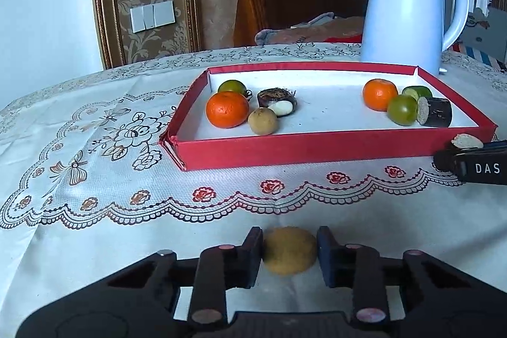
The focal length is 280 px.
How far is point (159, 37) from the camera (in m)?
0.87
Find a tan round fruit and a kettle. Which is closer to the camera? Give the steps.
Tan round fruit: pixel (289, 247), depth ≈ 13.8 cm
Kettle: pixel (403, 29), depth ≈ 38.7 cm
Compare the depths: 13.8 < 38.7
Closer to the camera: tan round fruit
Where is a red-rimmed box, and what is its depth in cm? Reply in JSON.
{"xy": [359, 138], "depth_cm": 22.4}
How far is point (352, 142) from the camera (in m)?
0.23
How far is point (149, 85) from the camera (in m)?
0.42
